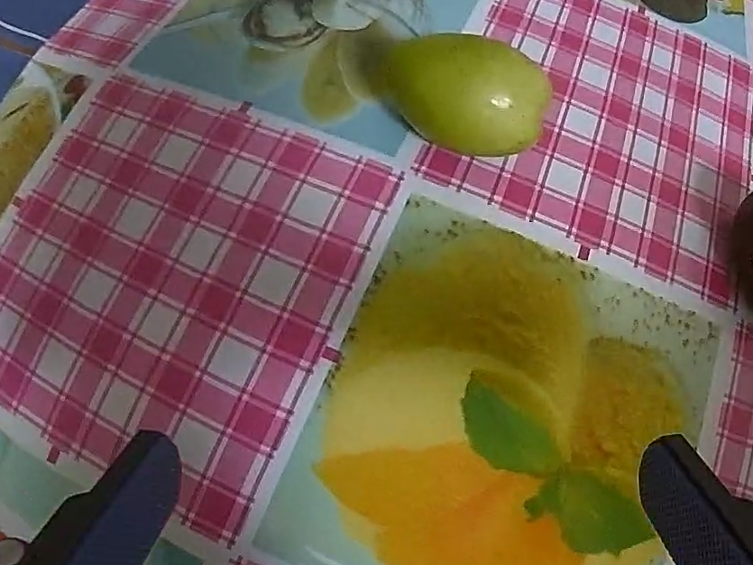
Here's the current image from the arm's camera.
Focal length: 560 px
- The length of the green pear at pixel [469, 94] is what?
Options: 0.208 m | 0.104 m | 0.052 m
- 0.052 m
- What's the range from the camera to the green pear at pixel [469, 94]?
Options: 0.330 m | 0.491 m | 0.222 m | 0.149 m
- 0.149 m
